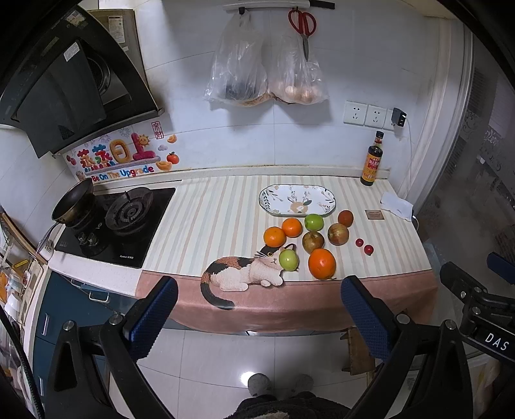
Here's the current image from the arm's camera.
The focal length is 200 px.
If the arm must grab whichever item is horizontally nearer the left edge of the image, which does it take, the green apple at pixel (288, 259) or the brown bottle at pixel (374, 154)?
The green apple.
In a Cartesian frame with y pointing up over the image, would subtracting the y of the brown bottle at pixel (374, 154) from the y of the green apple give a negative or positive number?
Negative.
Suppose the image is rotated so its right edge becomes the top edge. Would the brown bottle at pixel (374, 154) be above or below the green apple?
Above.
